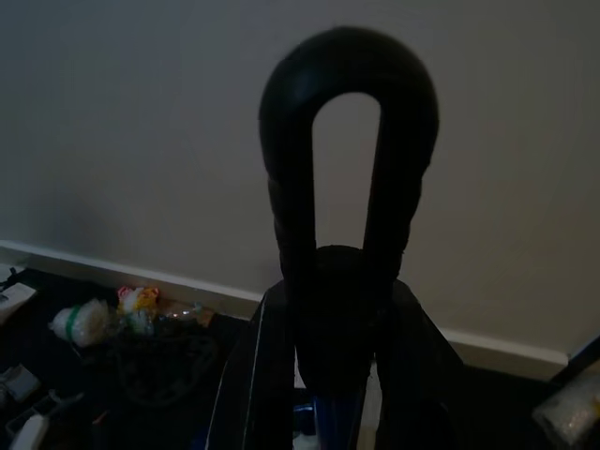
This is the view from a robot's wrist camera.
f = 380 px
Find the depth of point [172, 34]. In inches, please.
16.7

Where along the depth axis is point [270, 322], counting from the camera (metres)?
0.078

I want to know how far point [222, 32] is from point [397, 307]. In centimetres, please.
40.7

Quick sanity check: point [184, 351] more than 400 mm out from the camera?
Yes

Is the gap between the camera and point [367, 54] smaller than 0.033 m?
No

